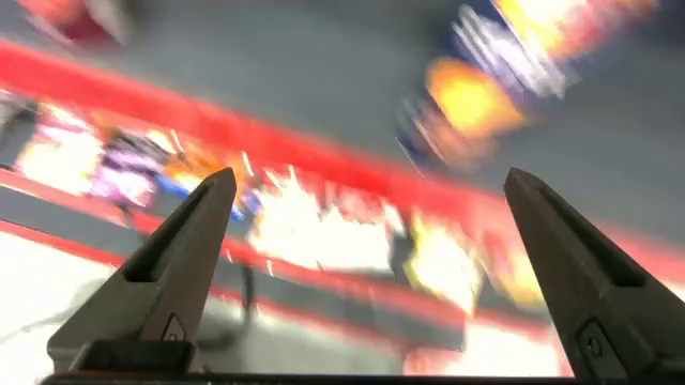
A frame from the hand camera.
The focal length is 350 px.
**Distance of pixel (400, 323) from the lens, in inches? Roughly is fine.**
42in

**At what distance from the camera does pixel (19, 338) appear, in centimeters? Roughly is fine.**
97cm

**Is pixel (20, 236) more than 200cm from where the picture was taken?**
No

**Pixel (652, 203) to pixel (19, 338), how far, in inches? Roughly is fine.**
55in

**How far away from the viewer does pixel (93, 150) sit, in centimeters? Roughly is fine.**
68cm

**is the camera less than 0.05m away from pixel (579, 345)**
No

